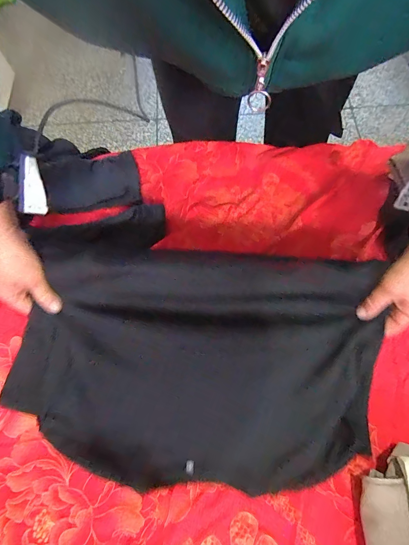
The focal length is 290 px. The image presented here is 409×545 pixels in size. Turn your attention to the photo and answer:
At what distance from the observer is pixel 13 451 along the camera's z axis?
40.7 cm

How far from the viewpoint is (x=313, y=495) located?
35.1cm

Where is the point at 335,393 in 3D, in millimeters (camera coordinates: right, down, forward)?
(179, 165, 373)

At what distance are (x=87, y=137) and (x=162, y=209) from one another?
1.270 metres

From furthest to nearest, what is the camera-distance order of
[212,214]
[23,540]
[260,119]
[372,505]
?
[260,119], [212,214], [23,540], [372,505]

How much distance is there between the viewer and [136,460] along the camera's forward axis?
366 millimetres

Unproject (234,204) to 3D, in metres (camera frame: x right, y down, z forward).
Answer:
(0.059, -0.127, 0.567)

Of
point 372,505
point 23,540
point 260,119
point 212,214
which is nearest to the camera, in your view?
point 372,505

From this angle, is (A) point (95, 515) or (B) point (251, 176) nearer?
(A) point (95, 515)

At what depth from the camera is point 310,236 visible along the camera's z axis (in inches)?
20.97

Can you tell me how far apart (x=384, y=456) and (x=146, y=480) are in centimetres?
32.8

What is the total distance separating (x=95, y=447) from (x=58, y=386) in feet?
0.348

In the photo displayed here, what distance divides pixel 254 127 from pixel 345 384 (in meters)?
1.411

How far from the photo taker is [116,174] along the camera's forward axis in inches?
24.02

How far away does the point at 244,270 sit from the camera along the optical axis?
430mm

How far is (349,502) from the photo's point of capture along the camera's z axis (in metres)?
0.346

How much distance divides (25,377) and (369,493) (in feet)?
1.613

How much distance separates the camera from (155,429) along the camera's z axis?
0.383m

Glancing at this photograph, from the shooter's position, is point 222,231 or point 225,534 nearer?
point 225,534

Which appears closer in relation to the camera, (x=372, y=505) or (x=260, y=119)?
(x=372, y=505)

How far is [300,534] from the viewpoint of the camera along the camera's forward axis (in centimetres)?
33.3

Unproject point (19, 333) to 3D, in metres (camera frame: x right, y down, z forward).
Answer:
(-0.308, 0.105, 0.488)

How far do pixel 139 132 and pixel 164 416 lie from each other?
1.471 m
